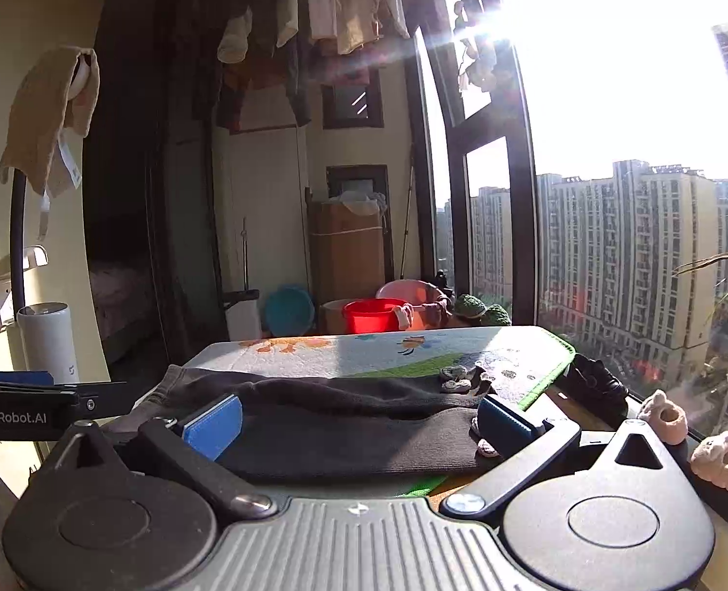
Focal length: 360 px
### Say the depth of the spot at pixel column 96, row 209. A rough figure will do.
Approximately 5 feet

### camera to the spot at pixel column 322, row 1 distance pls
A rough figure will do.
Approximately 4 feet

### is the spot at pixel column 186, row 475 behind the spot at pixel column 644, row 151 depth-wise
No

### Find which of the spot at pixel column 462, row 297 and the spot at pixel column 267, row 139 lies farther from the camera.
The spot at pixel column 267, row 139

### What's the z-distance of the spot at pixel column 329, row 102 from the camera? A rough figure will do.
Approximately 8 feet

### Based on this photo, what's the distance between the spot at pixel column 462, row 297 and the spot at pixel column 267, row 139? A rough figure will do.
Approximately 6 feet

